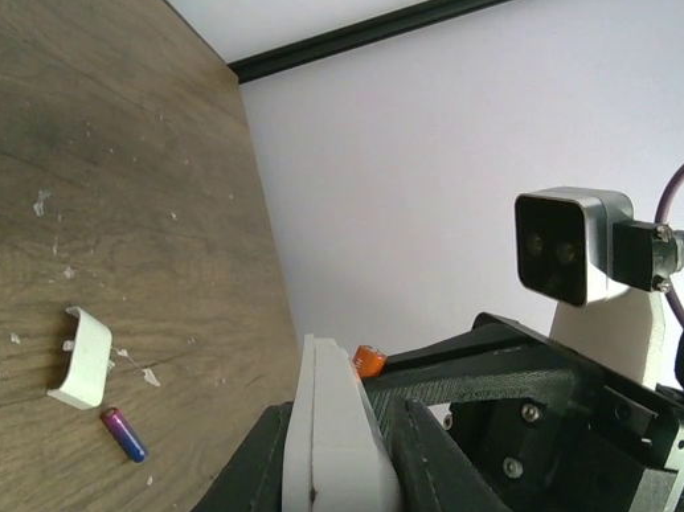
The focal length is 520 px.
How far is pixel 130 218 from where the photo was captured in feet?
1.353

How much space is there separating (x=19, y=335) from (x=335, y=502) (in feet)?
0.899

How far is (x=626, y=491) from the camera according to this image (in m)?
0.167

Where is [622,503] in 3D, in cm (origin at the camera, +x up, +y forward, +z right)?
(-8.0, 16.7, 9.0)

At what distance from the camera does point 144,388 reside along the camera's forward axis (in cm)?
37.7

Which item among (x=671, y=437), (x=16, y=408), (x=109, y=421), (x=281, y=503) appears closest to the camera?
(x=281, y=503)

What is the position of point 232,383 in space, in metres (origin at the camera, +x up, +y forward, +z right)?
(-0.128, 0.527, -0.111)

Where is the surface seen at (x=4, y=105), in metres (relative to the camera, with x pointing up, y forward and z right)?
(0.091, 0.305, -0.202)

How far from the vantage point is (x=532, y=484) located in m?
0.182

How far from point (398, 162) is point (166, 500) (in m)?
0.606

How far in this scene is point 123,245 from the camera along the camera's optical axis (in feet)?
1.295

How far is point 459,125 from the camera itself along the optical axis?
0.820 meters

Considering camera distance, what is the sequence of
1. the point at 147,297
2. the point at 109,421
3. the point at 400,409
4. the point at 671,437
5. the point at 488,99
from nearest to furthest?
the point at 400,409 < the point at 671,437 < the point at 109,421 < the point at 147,297 < the point at 488,99

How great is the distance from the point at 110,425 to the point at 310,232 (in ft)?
1.796

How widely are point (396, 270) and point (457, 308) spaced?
11.1 centimetres

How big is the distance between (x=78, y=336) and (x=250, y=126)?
2.059 ft

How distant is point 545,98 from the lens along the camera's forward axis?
2.631 feet

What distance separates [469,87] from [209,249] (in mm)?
509

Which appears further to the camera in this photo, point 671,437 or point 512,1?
point 512,1

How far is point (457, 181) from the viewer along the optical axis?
816 millimetres

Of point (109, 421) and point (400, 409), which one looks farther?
point (109, 421)

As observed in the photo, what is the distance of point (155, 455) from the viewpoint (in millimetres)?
368

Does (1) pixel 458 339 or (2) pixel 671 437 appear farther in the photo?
(1) pixel 458 339
